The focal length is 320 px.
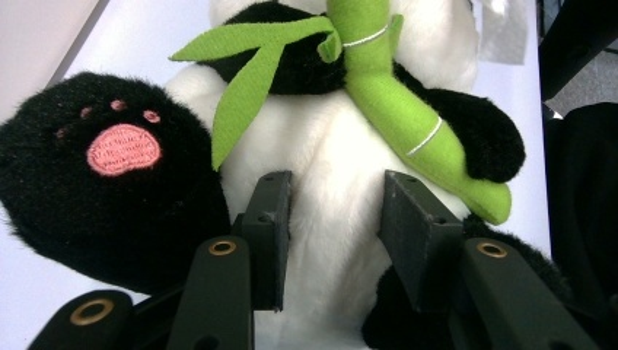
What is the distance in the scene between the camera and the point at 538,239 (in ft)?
0.65

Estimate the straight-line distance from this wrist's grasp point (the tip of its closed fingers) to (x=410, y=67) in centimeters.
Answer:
5.7

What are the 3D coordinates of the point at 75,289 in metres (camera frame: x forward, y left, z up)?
(0.174, 0.130, -0.064)

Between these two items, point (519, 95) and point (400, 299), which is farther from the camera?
point (519, 95)

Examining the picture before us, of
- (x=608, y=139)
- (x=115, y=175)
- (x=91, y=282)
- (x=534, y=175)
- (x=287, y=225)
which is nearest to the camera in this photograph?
(x=115, y=175)

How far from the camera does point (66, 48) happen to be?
21.7 cm

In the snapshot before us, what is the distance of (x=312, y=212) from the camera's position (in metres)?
0.09

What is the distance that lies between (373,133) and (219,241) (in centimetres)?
5.5

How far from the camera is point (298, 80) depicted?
106 millimetres

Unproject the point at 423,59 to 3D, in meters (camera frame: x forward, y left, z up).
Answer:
(0.120, -0.044, 0.044)

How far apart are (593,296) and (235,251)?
296 millimetres

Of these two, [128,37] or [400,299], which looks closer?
[400,299]

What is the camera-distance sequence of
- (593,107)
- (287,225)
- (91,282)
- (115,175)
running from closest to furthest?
(115,175) → (287,225) → (91,282) → (593,107)

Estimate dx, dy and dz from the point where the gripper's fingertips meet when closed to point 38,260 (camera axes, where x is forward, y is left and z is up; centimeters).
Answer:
(6.5, 16.3, -4.1)

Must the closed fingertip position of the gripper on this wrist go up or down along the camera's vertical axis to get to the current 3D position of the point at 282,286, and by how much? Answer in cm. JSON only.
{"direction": "down", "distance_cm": 2.0}

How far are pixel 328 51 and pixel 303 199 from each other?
46 mm

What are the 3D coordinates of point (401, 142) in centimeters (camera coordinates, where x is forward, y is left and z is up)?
(9.2, -2.7, 1.0)

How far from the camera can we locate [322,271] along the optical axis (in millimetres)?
89

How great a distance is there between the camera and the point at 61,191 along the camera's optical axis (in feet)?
0.23

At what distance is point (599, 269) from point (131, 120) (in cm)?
32.3

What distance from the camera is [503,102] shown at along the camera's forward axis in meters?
0.23

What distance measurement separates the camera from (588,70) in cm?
107.6

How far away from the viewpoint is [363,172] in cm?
9.2

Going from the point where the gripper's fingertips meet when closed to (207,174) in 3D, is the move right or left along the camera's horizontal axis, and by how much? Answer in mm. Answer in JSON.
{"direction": "left", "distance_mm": 35}

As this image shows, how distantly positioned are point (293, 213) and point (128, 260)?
0.04m

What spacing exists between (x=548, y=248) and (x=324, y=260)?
183 millimetres

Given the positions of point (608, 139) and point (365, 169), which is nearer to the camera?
point (365, 169)
